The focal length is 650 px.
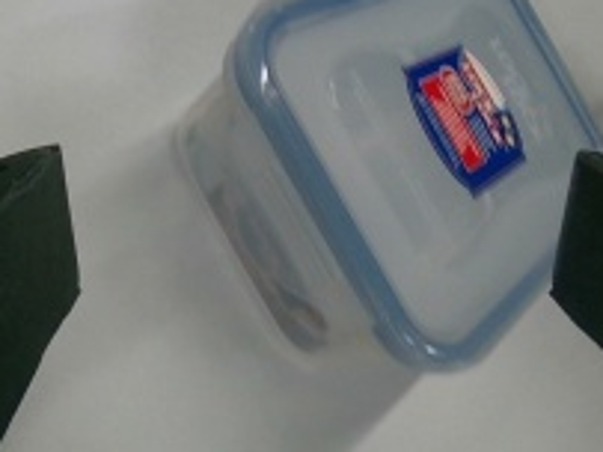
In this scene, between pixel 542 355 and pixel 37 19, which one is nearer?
pixel 37 19

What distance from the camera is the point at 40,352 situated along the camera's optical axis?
0.307 ft

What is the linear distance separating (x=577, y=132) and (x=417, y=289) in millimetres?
97

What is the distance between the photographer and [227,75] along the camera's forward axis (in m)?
0.14

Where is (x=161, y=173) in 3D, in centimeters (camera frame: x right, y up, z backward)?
(-3.7, 1.4, -16.9)

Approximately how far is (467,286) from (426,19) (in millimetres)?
72

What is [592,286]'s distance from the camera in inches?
3.94

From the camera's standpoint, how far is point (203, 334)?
16.2 cm

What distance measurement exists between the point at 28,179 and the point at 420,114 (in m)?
0.10

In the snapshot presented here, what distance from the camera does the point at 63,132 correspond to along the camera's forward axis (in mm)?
157

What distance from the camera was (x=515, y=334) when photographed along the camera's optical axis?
0.23m

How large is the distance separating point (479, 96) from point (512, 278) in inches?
1.96

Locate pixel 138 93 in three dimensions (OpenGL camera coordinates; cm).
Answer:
(-4.5, 3.6, -17.2)

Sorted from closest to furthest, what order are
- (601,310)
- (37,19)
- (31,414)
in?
(601,310)
(31,414)
(37,19)

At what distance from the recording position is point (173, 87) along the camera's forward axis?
0.18 meters

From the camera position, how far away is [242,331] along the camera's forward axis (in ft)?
0.56

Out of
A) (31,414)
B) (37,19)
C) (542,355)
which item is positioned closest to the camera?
(31,414)

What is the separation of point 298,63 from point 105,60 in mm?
60

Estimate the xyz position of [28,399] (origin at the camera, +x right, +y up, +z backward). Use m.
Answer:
(-0.058, -0.036, -0.134)

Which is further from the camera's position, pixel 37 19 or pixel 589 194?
pixel 37 19

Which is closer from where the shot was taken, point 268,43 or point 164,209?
point 268,43

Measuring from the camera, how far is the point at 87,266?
150mm
